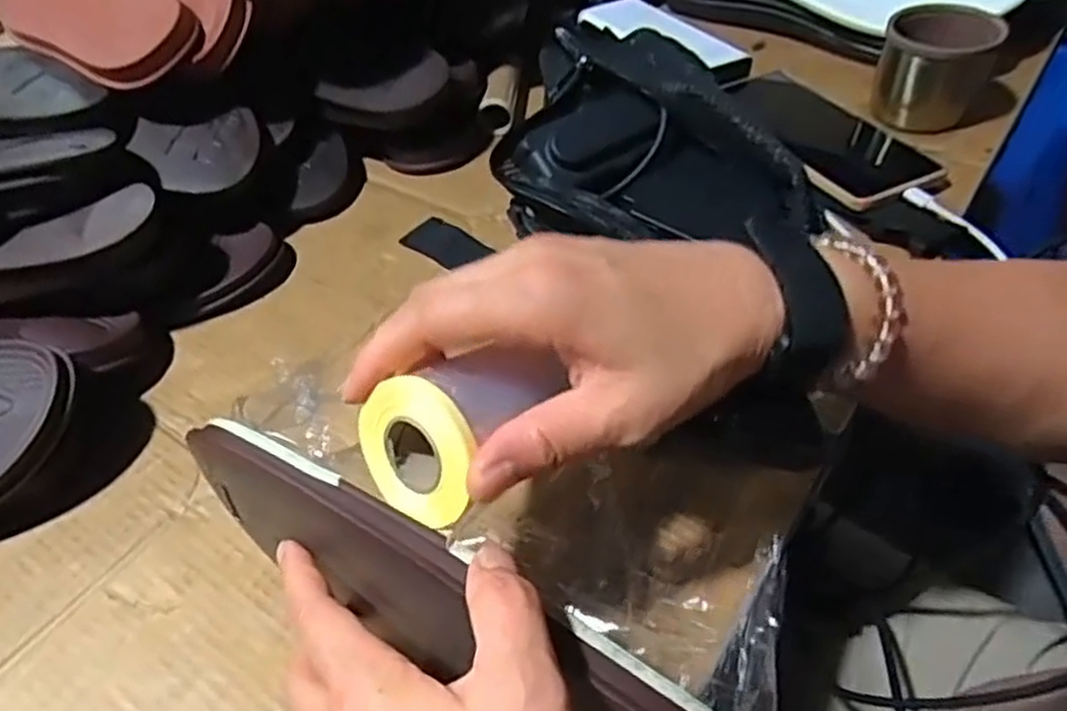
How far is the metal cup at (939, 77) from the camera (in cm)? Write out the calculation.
Endpoints: (875, 69), (995, 69)
Physical size ≈ 8.5 cm
Size in the image = 995 − 875 = 120 px
Focal length ≈ 750 px
Distance from the camera = focal length × physical size ÷ size in the image = 750 × 8.5 ÷ 120 = 53.1 cm
